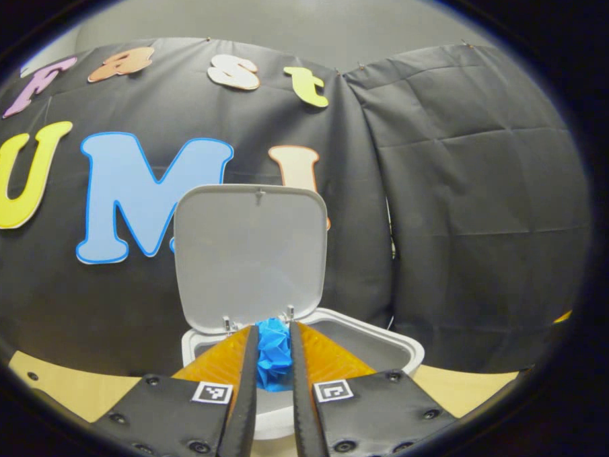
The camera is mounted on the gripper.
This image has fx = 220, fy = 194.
Input: Depth reading at the lid at x=251, y=257?
(A) 0.189 m
(B) 0.285 m
Output: (B)
Input: Need the farther of the crumpled paper at x=273, y=355 and the garbage bin at x=372, y=347 from the camera.
(A) the garbage bin
(B) the crumpled paper
Output: (A)
Input: What is the distance between the camera and pixel x=410, y=293?
(A) 0.405 m
(B) 0.782 m
Output: (B)
Input: Of pixel x=122, y=202 and pixel x=393, y=353, is the latter farther from the camera?
(A) No
(B) Yes
Output: (A)
Input: Pixel x=402, y=296 vs pixel x=147, y=145, which is nearer the lens?
(A) pixel x=402, y=296
(B) pixel x=147, y=145
Output: (B)
Input: How far is pixel x=393, y=353 from the garbage bin at x=372, y=347?
(A) 0.038 m
(B) 0.078 m
(C) 0.019 m
(D) 0.009 m
Output: (A)
Input: Pixel x=104, y=208 is how far from the camera?
(A) 0.473 m
(B) 0.324 m
Output: (B)
Input: What distance separates pixel x=412, y=264 from the camera?
(A) 0.804 m
(B) 1.633 m
Output: (A)
